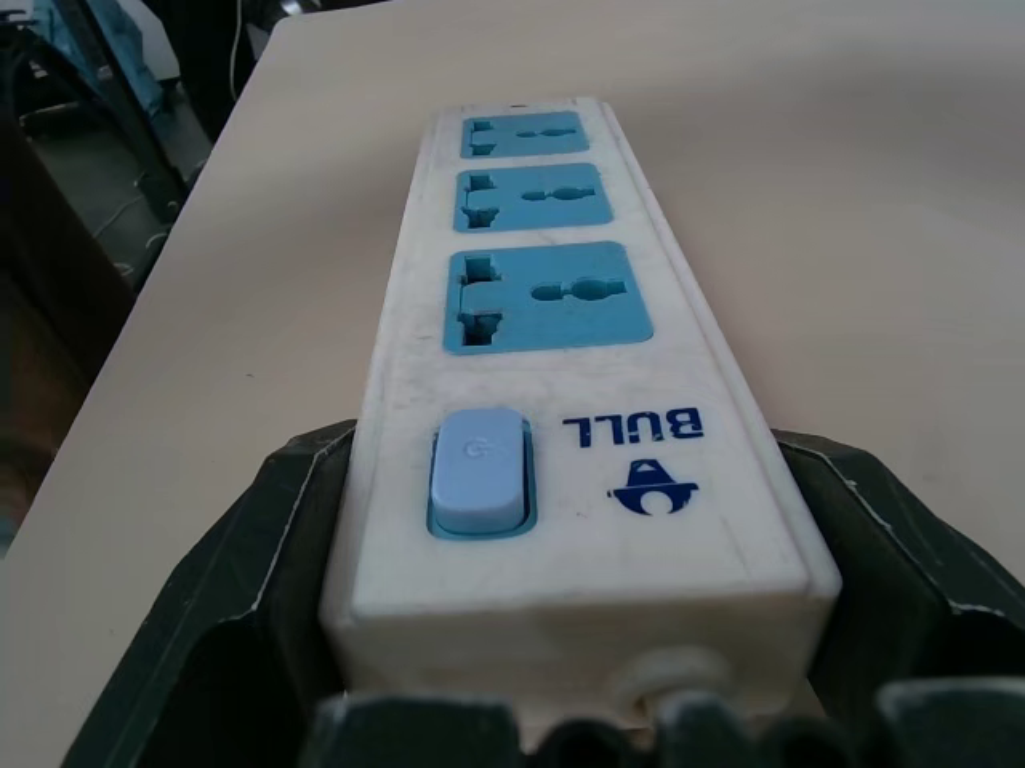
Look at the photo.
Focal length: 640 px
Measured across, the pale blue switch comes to 10 mm.
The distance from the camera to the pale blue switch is 70 mm.
